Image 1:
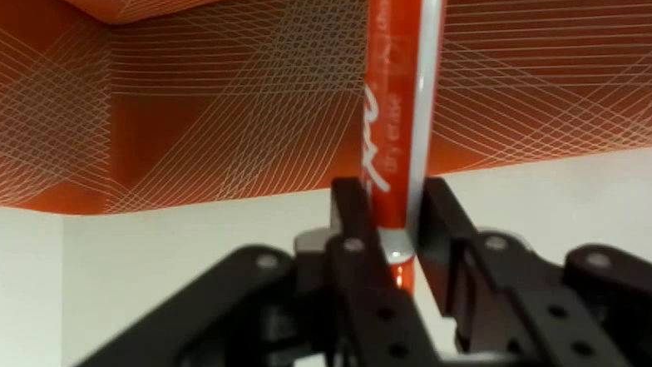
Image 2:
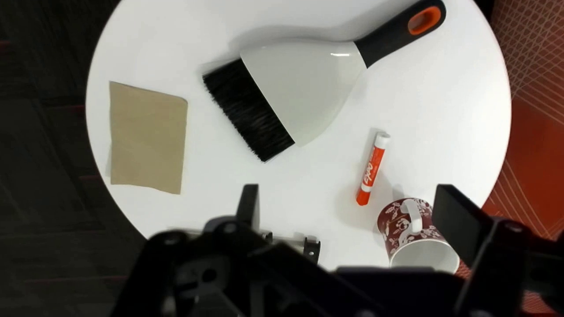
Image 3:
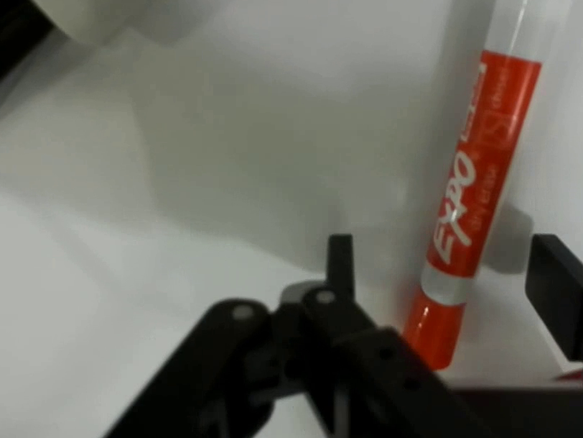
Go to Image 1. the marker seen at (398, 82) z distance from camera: 6 inches
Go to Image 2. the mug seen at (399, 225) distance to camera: 18 inches
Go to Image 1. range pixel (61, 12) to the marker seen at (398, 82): 39 inches
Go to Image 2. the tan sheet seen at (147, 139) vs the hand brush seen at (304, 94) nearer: The hand brush
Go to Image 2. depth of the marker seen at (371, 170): 18 inches
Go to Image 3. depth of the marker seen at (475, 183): 6 inches
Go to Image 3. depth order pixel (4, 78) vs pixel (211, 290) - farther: Pixel (211, 290)
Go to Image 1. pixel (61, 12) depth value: 39 inches
